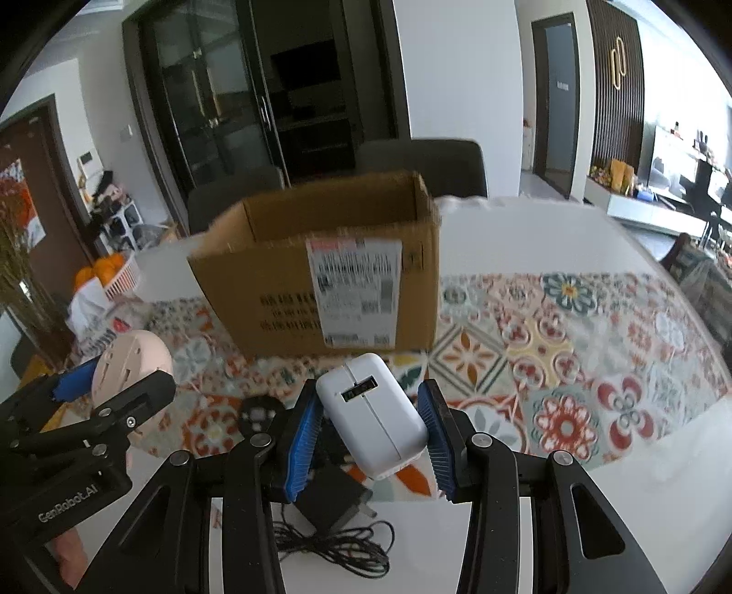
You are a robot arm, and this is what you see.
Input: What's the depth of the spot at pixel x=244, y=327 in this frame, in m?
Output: 0.29 m
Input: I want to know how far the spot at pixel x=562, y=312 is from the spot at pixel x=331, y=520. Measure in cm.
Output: 36 cm
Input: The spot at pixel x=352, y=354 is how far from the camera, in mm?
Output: 313 mm
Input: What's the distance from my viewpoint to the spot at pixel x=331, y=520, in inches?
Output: 7 in
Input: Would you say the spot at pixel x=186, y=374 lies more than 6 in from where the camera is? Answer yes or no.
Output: yes
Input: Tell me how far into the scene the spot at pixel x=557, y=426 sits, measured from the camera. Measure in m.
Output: 0.22 m
